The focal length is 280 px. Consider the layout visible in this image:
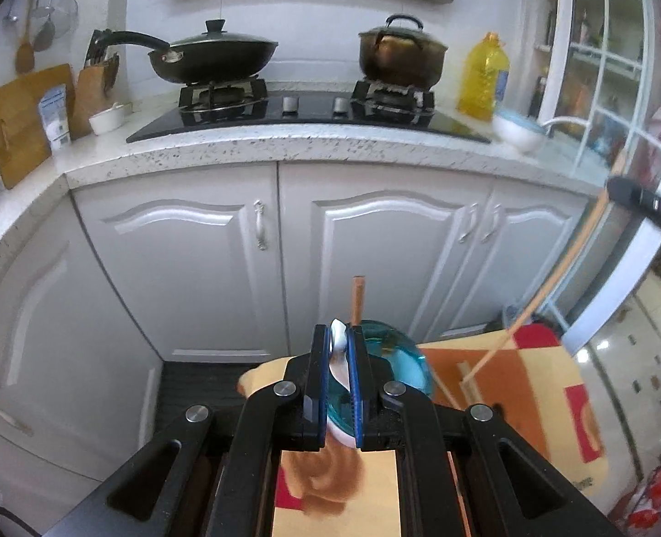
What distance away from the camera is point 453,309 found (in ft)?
2.682

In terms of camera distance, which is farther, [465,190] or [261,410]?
[465,190]

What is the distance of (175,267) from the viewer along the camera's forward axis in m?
0.554

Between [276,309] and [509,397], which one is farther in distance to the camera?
[276,309]

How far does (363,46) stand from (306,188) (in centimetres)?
42.1

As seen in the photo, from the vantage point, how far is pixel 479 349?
42.8 centimetres

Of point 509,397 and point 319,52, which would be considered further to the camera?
point 319,52

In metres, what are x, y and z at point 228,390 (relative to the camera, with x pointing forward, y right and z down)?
(0.811, -0.331, 0.394)

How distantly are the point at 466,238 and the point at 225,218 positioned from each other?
53.1 cm

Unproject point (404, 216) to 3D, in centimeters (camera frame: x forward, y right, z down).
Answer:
(54.9, 14.8, -10.5)

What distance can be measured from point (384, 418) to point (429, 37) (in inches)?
28.84

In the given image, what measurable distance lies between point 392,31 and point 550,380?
30.48 inches

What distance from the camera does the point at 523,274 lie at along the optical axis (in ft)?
2.483

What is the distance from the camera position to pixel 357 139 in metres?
0.406

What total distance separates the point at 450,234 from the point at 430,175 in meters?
0.172

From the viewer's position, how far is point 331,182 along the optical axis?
47.9 cm

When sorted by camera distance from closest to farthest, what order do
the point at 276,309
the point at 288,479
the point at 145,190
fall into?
the point at 288,479 → the point at 145,190 → the point at 276,309

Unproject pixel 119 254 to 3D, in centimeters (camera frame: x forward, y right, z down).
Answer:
(50.2, -47.1, -3.1)

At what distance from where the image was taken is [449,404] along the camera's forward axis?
35.6 cm

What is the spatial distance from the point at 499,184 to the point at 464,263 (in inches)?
9.08

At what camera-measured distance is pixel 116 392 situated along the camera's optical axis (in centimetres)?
50.9

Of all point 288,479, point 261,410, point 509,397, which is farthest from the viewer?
point 509,397

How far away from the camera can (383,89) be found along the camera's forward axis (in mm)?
649
